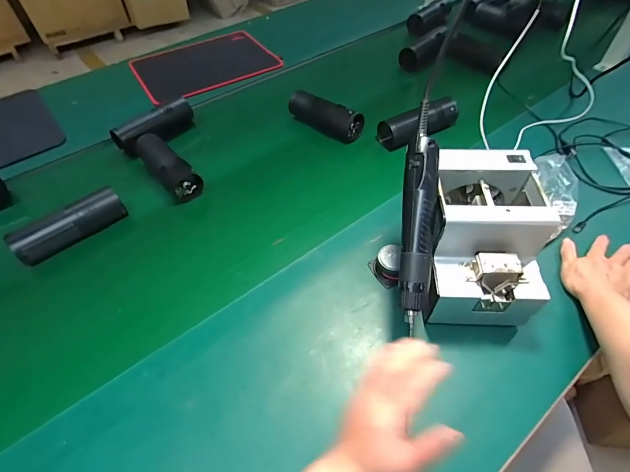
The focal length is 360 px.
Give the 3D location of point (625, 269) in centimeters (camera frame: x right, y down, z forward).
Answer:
(41.0, 4.5, 47.1)

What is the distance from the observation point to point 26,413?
2.145ft

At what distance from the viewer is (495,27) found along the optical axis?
963 millimetres

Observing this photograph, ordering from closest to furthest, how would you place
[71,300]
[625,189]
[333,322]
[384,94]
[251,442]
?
[251,442], [333,322], [625,189], [71,300], [384,94]

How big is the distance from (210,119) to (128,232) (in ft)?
1.02

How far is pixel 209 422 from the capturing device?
0.41 m

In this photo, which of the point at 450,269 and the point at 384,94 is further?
the point at 384,94

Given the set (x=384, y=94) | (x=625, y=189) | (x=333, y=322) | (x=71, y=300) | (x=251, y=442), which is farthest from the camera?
(x=384, y=94)

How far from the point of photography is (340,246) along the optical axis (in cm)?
55.0

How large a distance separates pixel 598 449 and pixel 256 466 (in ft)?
3.34

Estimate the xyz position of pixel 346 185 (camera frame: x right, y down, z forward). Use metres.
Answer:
(0.059, -0.096, 0.672)

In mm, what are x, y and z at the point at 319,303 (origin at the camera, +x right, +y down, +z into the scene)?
(6, 96, 504)

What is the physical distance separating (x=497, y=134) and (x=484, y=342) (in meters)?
0.42

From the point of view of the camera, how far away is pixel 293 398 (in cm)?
41.7

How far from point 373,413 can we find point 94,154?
2.404ft

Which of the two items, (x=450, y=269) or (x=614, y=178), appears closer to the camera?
(x=450, y=269)

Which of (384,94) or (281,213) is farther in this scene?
(384,94)

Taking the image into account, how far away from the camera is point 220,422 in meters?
0.41

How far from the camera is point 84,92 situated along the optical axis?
0.93 metres

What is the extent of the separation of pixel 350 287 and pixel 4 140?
0.86 m

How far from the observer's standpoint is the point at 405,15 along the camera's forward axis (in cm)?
102.5

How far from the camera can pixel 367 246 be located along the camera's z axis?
547mm

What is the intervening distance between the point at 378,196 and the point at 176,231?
1.287 ft
